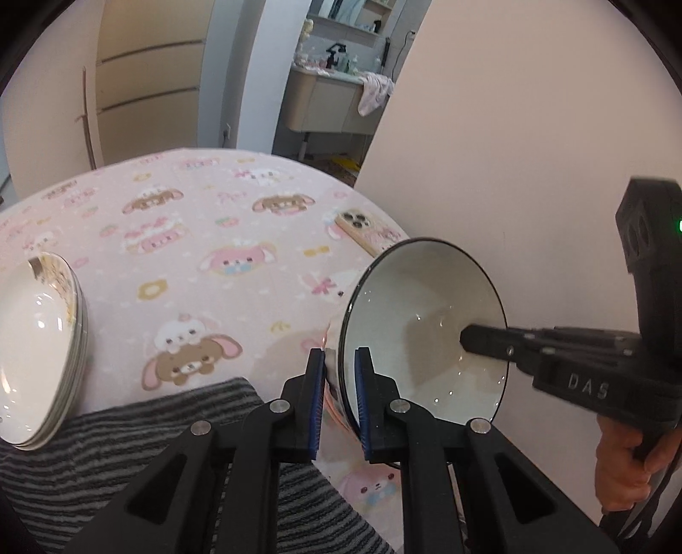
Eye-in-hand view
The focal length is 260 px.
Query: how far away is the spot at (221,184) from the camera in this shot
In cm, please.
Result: Close to 36.7 cm.
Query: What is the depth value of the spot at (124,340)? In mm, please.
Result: Depth: 183 mm.
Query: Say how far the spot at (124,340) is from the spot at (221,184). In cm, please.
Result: Around 28.3 cm.
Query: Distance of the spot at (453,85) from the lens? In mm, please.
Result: Somewhere near 342 mm.
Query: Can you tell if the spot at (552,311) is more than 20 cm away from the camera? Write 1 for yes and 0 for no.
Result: 1
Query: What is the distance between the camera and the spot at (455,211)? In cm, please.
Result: Maybe 45.3 cm.
